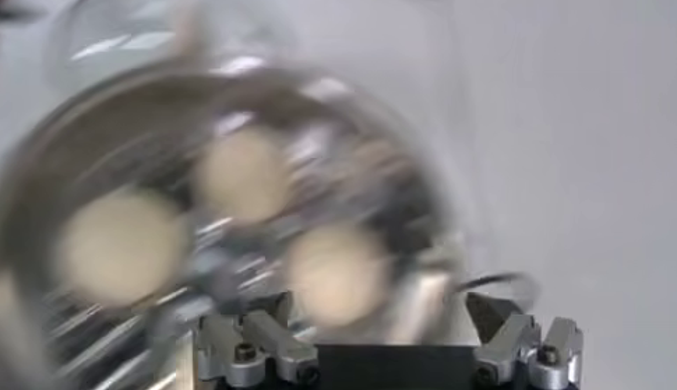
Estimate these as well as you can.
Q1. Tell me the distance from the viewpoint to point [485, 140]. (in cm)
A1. 59.3 centimeters from the camera.

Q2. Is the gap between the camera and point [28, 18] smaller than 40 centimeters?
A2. nope

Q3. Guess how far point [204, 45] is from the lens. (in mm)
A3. I'd estimate 624 millimeters.

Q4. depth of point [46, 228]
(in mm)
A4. Roughly 330 millimeters from the viewpoint.

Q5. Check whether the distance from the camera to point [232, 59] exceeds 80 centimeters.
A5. nope

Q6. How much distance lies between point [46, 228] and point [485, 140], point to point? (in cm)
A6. They're about 48.7 centimeters apart.

